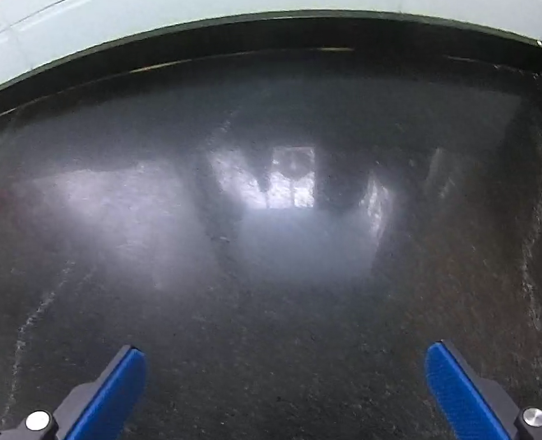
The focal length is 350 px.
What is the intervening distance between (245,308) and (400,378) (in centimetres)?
9.9

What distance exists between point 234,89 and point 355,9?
0.149 metres

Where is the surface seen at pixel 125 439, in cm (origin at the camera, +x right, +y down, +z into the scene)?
(-8.8, 12.7, 16.1)

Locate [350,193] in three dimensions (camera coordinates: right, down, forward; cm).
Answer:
(5.5, -1.9, 23.5)

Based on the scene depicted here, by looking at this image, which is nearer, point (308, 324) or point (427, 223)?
point (308, 324)

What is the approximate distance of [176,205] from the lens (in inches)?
9.60

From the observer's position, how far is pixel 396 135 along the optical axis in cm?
26.1

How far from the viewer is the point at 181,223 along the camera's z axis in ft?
0.771

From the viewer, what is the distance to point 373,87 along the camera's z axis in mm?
297

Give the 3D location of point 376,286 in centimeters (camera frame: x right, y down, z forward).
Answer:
(6.3, 3.9, 19.7)

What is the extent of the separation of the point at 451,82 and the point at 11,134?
0.513m

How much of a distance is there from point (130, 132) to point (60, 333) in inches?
7.28

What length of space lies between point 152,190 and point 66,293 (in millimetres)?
102

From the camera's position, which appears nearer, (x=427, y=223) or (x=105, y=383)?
(x=105, y=383)

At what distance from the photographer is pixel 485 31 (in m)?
0.275

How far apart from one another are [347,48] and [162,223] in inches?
9.78

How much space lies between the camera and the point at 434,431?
147 mm

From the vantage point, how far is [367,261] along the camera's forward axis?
206 mm

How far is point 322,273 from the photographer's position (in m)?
0.205

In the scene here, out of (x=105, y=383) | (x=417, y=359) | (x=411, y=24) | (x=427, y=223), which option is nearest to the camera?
(x=105, y=383)

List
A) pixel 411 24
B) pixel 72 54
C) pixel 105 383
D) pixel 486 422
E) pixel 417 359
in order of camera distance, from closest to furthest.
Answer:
pixel 486 422, pixel 105 383, pixel 417 359, pixel 411 24, pixel 72 54

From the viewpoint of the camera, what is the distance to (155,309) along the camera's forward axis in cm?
20.4

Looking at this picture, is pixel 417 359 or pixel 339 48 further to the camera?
pixel 339 48
